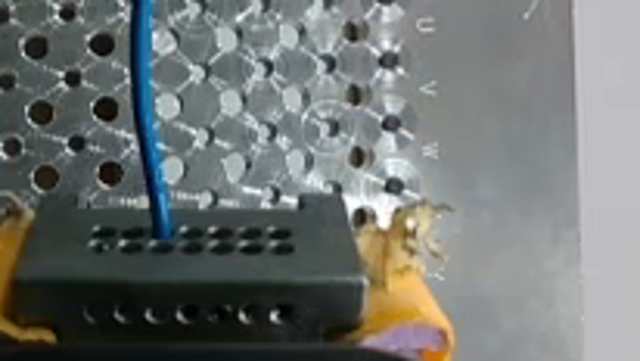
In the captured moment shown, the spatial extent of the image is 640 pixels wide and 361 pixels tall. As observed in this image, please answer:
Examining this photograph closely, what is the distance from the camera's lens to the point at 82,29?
278 millimetres

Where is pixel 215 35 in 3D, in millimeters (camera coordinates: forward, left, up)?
(290, 32, 45)

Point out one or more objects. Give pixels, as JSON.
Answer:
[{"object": "black connector", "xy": [181, 262]}, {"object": "blue cable", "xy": [144, 10]}]

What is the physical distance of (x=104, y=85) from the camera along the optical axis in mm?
281

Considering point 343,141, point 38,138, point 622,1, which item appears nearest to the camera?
point 38,138

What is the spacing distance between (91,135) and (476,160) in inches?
4.92

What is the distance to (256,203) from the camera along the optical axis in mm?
296

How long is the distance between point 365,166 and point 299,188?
0.073 feet

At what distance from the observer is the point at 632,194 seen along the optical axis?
332 mm

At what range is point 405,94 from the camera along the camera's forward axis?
306 millimetres

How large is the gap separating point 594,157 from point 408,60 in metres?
0.073

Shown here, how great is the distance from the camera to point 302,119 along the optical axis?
0.298 meters

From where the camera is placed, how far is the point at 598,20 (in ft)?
1.070

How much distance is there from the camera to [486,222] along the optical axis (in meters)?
0.315

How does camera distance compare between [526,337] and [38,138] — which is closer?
[38,138]

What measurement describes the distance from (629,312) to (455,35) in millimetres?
113

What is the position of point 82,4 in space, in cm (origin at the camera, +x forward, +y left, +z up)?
(27.8, 7.2, 5.4)

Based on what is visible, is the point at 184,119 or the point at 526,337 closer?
the point at 184,119
